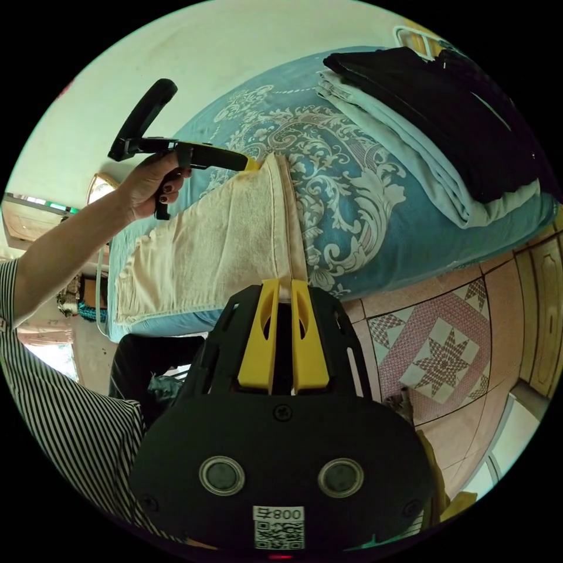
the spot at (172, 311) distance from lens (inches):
13
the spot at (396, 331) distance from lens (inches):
25
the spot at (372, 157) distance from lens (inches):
7
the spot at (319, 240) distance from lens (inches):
8
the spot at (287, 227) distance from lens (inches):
8
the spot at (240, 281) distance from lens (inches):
9
